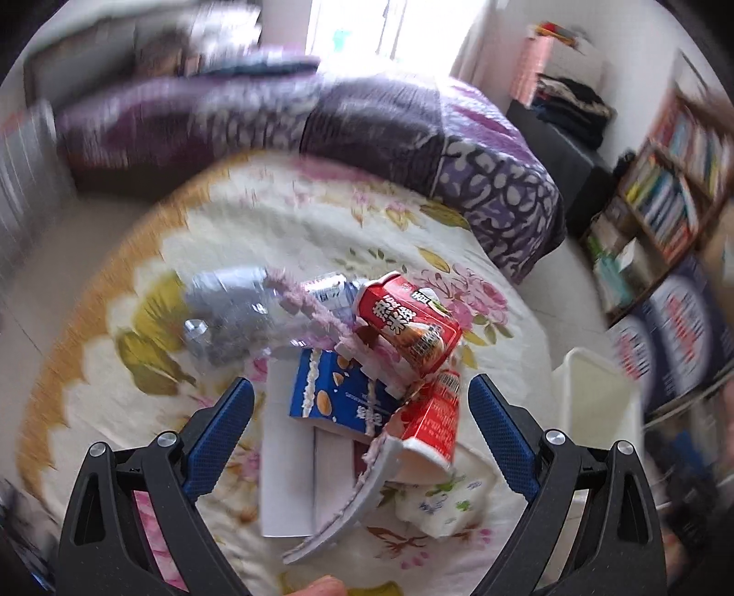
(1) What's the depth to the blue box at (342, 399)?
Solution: 193 mm.
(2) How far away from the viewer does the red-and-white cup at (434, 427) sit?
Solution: 177 mm.
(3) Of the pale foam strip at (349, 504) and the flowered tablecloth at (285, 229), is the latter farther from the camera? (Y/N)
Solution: Y.
